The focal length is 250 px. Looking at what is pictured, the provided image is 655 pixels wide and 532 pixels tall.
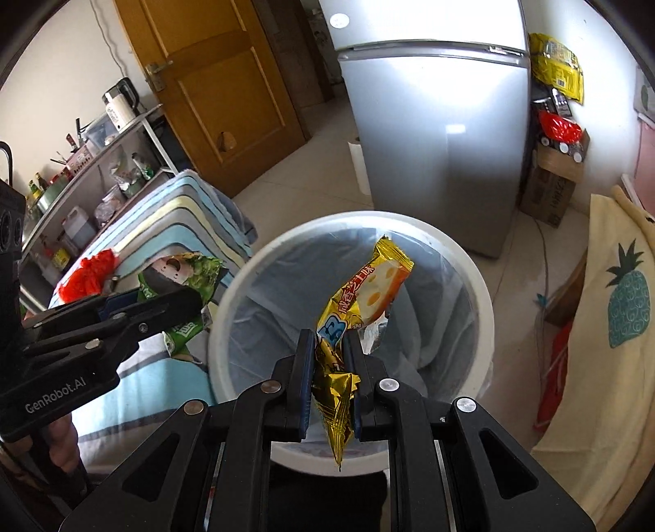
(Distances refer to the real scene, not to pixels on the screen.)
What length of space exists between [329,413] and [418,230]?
18.7 cm

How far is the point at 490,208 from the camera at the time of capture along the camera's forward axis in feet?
1.805

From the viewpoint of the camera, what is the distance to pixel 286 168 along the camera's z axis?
1.430 metres

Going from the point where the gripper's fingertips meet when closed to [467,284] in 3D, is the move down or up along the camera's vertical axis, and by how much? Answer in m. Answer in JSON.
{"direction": "up", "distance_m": 0.030}

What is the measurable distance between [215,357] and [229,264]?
9.18 inches

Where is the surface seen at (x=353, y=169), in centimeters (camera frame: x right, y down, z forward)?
(14.3, -54.9, 122.4)

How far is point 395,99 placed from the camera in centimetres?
48.9

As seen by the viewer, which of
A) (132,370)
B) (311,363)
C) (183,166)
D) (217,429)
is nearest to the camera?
(217,429)

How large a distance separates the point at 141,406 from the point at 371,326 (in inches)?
7.20

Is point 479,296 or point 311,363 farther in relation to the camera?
point 479,296

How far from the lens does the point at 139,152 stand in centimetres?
104.1

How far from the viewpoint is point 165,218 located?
1.054 ft

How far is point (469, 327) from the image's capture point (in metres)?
0.173

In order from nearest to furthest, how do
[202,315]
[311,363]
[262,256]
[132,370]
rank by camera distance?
[311,363]
[202,315]
[132,370]
[262,256]

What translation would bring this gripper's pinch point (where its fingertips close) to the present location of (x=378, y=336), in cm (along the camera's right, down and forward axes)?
(2.7, -0.4, 0.3)

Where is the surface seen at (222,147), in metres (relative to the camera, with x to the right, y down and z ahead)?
(-0.586, -0.721, 1.202)

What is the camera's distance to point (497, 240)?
60.7cm

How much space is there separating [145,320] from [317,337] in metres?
0.083

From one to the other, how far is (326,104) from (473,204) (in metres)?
2.485

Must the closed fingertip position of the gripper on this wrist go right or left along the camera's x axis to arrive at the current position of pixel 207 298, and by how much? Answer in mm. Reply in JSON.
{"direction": "left", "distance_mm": 67}

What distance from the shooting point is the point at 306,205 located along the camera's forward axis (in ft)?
3.681

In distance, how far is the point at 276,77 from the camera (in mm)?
1198

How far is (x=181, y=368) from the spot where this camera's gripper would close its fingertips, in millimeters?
122

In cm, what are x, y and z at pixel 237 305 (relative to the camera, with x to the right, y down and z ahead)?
(-9.0, 3.0, 24.4)

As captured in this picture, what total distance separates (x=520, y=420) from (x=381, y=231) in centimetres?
59.4

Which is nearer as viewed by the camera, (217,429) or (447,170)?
(217,429)
